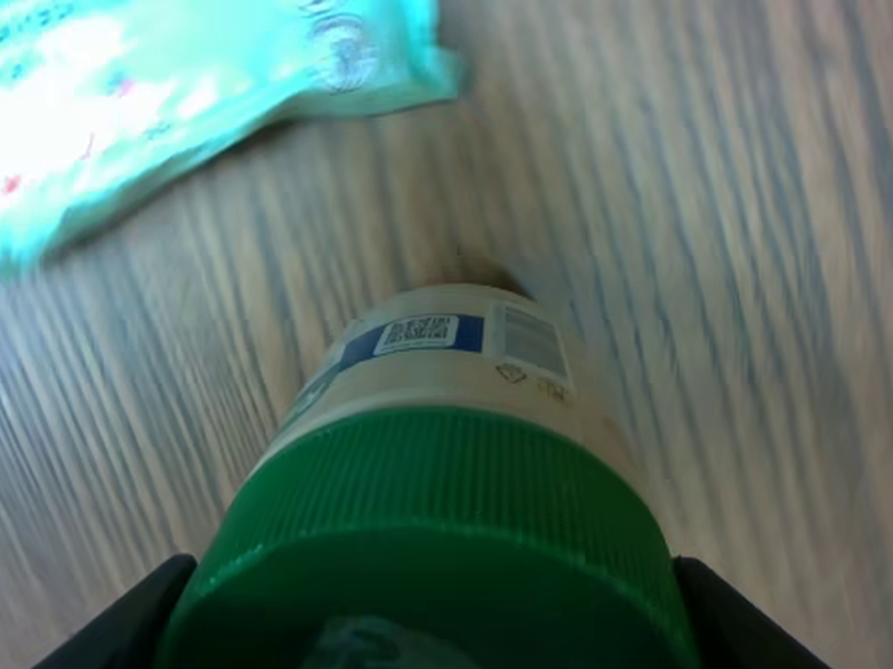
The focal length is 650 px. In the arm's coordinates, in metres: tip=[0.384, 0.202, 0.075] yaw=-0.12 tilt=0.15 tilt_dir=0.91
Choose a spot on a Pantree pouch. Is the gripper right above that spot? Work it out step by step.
Pantree pouch: at (64, 100)
Spot straight below the gripper: (430, 400)
Offset right in the image ≈ -0.067 m
Offset up in the image ≈ 0.071 m
Image right, in the arm's axes = (cos(yaw), sin(yaw)) = (cos(-0.12), sin(-0.12)) = (0.993, -0.120)
Image up, in the arm's axes = (-sin(yaw), cos(yaw)) = (0.120, 0.993)
Move = offset right * image right + offset up * image up = -0.067 * (0.993, -0.120) + 0.071 * (0.120, 0.993) = (-0.058, 0.079) m
New position = tip + move = (0.384, 0.202) + (-0.058, 0.079) = (0.326, 0.281) m
Distance to move = sqrt((-0.058)^2 + 0.079^2) = 0.098 m
Lined up (within 0.02 m)? 0.098 >= 0.02, so no
